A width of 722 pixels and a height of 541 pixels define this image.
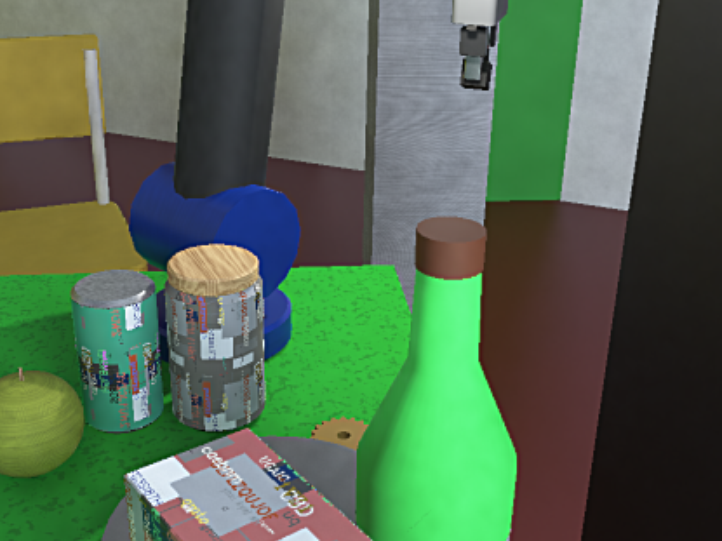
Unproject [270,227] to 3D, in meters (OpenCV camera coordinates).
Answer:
(-0.082, -0.040, 0.853)

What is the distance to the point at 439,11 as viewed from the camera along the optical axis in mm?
1845

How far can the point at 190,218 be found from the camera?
0.828 metres

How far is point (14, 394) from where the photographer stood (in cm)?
69.2

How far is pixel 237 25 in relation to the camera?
0.788 meters

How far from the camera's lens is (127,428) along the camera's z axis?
77.2 centimetres

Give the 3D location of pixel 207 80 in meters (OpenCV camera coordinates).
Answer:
(-0.132, -0.163, 0.803)

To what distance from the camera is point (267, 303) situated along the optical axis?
921 millimetres

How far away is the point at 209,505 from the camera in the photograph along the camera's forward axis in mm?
360

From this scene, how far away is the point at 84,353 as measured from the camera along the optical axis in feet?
2.455

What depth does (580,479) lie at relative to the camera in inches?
80.02

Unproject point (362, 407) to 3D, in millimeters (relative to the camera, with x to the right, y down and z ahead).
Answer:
(2, 120, 819)
